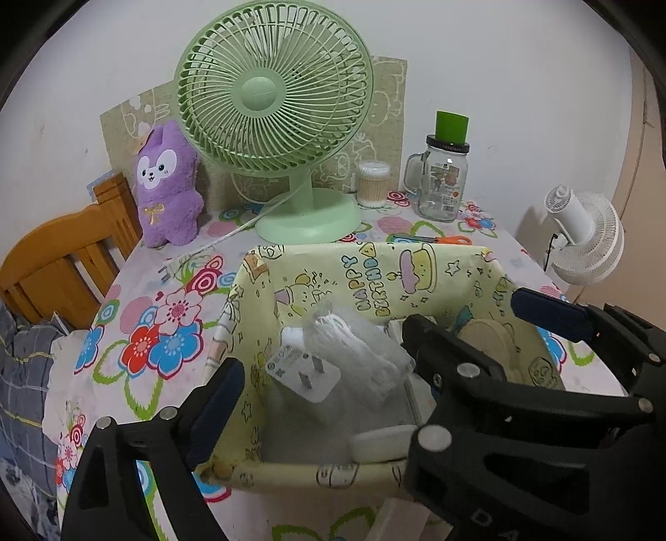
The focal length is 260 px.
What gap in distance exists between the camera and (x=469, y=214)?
43.3 cm

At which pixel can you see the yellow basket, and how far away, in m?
[375,279], 0.201 m

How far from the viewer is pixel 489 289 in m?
0.176

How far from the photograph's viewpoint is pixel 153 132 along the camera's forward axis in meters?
0.296

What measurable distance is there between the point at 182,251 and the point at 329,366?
344 mm

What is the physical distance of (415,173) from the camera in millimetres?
403

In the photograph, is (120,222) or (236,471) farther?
(120,222)

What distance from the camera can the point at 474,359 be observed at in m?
0.072

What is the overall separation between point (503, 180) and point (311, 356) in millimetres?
658

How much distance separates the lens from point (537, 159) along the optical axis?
46.9 cm

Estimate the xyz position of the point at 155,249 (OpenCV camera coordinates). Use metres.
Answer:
(-0.324, -0.074, 0.376)

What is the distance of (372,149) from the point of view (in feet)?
1.436

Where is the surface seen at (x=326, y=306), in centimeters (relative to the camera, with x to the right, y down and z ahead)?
(-0.8, 1.3, 21.2)

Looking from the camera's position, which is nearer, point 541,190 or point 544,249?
point 541,190

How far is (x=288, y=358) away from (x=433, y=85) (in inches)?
20.77

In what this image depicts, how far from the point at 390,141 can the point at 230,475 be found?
52.8cm

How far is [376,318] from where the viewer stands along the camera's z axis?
227 millimetres
